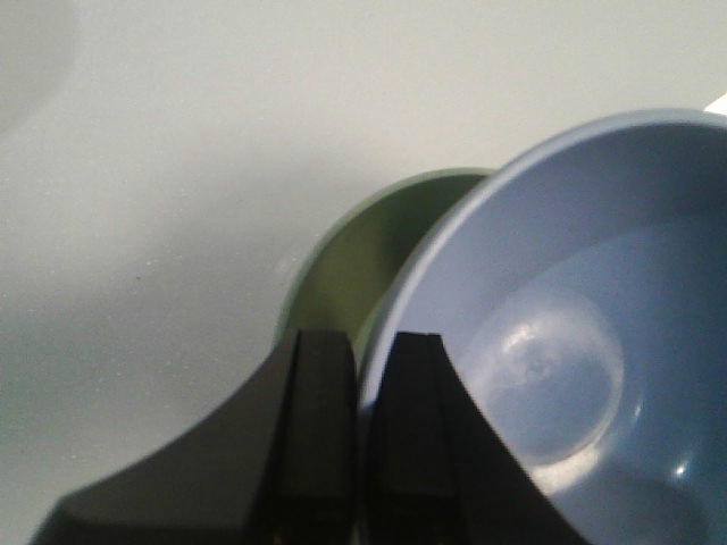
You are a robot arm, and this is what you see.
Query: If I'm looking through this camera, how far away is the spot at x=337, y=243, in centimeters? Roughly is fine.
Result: About 16 centimeters
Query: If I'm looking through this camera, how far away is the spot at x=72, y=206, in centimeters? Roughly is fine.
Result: About 21 centimeters
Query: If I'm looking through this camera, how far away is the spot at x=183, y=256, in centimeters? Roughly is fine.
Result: About 21 centimeters
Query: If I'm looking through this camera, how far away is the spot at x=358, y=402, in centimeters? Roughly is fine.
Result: About 10 centimeters
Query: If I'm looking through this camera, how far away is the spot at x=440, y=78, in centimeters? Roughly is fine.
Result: About 24 centimeters
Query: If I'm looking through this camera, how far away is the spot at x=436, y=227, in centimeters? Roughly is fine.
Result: About 11 centimeters
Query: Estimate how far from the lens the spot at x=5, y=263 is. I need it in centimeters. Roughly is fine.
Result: About 20 centimeters
